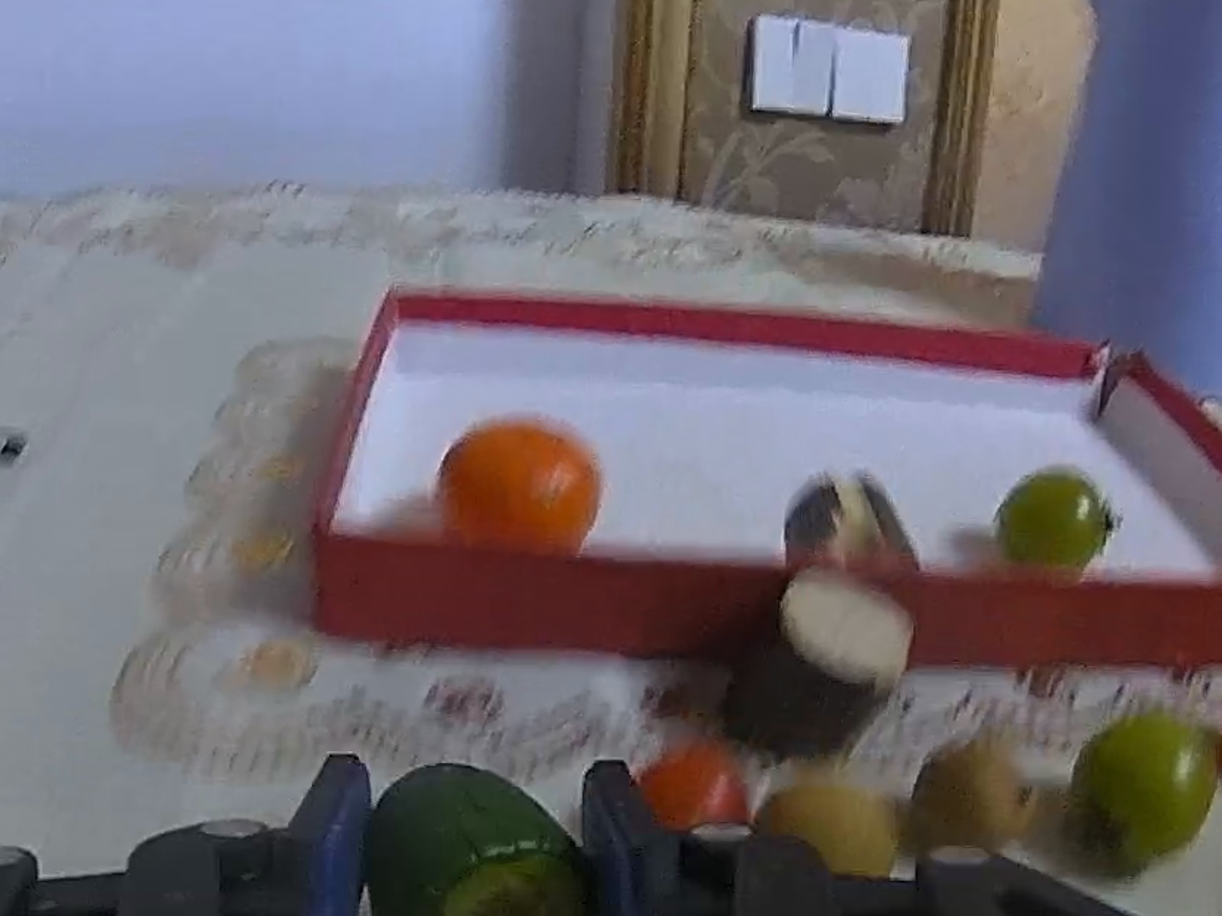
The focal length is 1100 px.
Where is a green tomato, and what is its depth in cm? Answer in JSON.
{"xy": [1144, 778], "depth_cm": 19.5}
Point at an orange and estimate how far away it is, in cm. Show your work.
Location: (515, 485)
Opposite edges: (439, 475), (600, 491)
Apparent size = √((600 - 439)² + (491 - 475)²) = 162 px
Physical size ≈ 4.3 cm
Depth = focal length · physical size / apparent size = 1100 · 4.3 / 162 = 29.2 cm
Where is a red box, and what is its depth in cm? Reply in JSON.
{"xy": [703, 412], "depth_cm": 40.0}
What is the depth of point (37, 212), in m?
0.647
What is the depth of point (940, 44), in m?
0.951
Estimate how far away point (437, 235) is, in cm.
62.1
